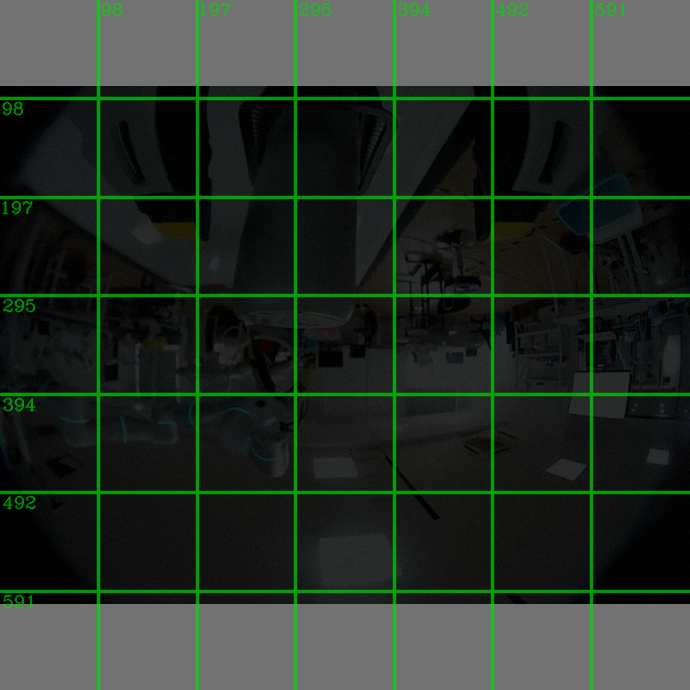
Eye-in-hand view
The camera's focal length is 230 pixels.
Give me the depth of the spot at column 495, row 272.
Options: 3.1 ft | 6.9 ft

6.9 ft

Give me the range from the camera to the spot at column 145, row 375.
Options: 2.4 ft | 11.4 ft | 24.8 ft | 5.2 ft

11.4 ft

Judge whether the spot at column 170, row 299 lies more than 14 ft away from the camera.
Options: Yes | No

No

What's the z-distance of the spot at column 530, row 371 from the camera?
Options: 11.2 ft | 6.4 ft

11.2 ft

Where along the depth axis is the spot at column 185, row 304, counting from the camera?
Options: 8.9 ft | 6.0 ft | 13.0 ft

8.9 ft

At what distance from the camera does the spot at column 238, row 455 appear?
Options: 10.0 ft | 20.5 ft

10.0 ft

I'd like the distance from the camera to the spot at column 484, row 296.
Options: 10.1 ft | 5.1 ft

10.1 ft

